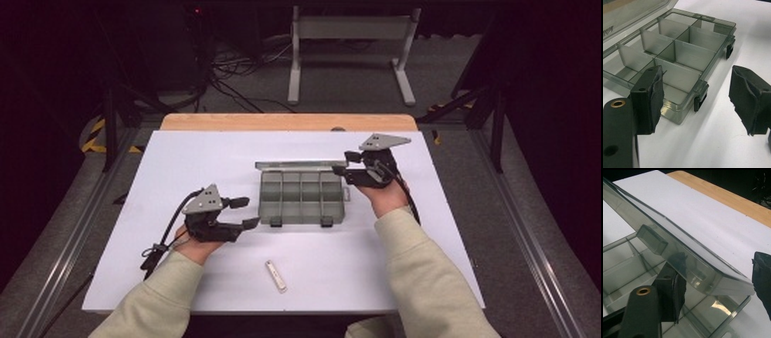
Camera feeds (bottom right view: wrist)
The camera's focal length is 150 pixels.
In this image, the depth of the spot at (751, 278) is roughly 22.7 cm.
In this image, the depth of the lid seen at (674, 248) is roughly 7.7 cm.
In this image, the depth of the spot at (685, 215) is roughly 35.9 cm.
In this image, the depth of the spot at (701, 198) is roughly 40.9 cm.
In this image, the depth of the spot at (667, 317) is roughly 7.4 cm.
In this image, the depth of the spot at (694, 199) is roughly 40.5 cm.
